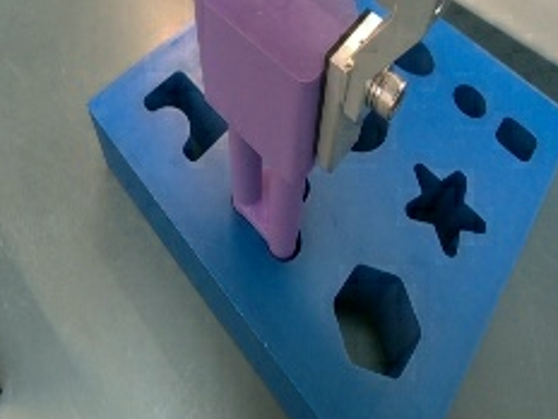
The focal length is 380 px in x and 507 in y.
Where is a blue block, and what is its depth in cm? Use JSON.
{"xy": [422, 292], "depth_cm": 19.0}
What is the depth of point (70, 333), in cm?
21.9
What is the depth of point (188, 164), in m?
0.215
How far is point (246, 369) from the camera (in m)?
0.216
